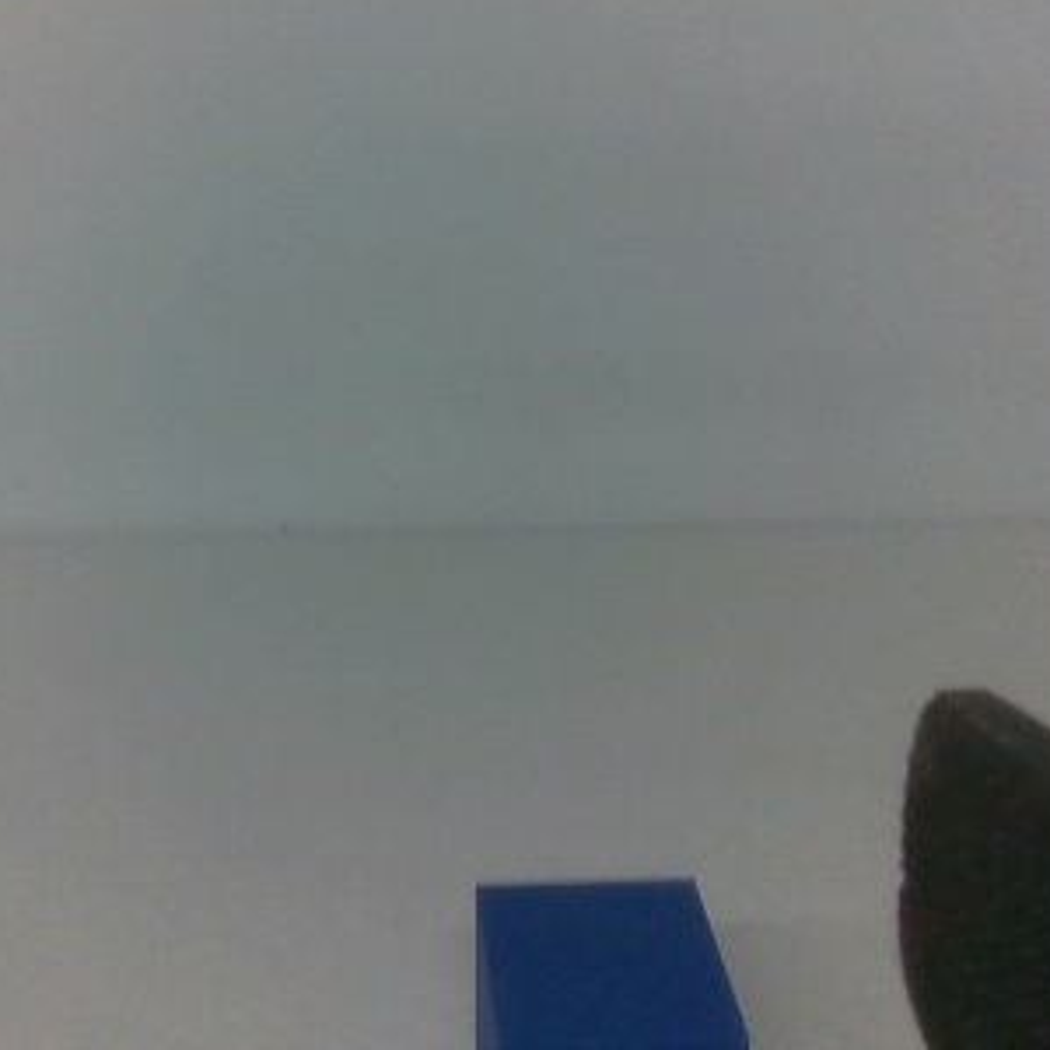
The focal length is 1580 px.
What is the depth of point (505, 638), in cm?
57.4
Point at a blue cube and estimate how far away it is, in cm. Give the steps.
Pixel: (610, 967)
Endpoints: (477, 964), (722, 964)
Apparent size = 722 - 477 = 245 px
True size ~ 5.2 cm
Distance = focal length * true size / apparent size = 1580 * 5.2 / 245 = 33.5 cm
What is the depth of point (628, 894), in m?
0.36
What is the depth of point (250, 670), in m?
0.56
